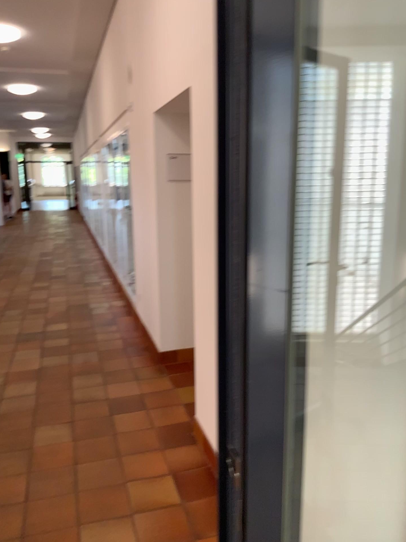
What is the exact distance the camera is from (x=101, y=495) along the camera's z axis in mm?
2374

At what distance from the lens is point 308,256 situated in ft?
3.99

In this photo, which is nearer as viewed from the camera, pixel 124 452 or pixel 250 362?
pixel 250 362

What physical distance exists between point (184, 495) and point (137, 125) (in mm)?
2805

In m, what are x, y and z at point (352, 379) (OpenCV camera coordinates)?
(0.41, 0.30, 1.25)

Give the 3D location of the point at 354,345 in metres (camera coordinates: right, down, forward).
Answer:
(0.40, 0.19, 1.20)

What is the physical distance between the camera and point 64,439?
289 cm

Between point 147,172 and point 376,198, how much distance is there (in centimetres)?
282

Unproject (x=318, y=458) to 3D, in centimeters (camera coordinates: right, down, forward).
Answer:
(37, 59, 146)

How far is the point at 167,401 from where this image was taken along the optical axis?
334 centimetres

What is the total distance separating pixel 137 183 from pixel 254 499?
3.57m

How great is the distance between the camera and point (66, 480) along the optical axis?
2499 millimetres

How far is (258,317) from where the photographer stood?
65 centimetres

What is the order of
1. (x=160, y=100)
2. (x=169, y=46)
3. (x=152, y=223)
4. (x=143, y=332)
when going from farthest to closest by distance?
(x=143, y=332), (x=152, y=223), (x=160, y=100), (x=169, y=46)

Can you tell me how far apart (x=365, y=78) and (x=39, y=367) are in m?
3.62

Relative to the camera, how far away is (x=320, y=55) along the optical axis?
111 centimetres

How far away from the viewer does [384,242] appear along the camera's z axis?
1073 mm

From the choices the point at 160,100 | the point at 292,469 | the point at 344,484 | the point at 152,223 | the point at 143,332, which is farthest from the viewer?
the point at 143,332

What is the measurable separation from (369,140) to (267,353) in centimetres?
70

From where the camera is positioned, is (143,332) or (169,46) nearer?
(169,46)

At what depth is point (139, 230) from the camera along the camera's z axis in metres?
4.11

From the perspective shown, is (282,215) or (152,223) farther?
(152,223)

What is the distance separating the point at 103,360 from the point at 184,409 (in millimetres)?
1123
